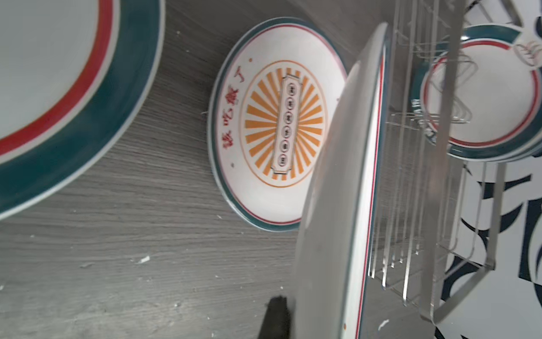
(1) Verify: the spot at x=166, y=88 has smaller depth from the camera than the spot at x=355, y=26.
Solution: Yes
(2) Verify: the spot at x=47, y=165 has smaller depth from the camera than the spot at x=74, y=230.
Solution: Yes
(3) Verify: the spot at x=132, y=188 has smaller depth from the camera than the spot at x=516, y=309.
Solution: Yes
(4) From where this photo was taken, how far away is the spot at x=66, y=41? Tell me briefly.
Solution: About 14.8 centimeters from the camera.
